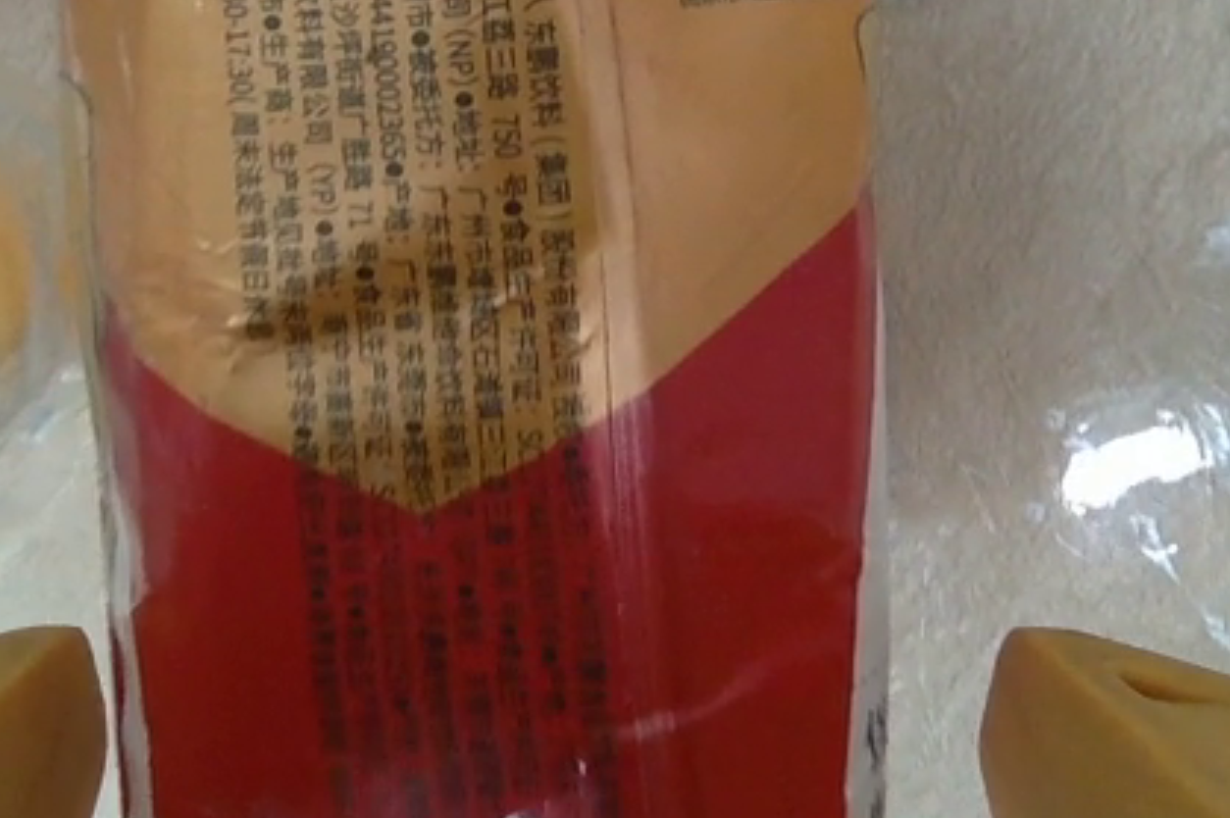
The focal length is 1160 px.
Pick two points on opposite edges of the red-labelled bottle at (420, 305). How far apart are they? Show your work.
Real span ≈ 4.8 cm
Opposite edges: (99, 308), (878, 303)
Apparent span = √((878 - 99)² + (308 - 303)²) = 779 px
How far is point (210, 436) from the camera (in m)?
0.07
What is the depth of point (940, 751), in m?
0.13
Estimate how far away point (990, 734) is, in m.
0.09
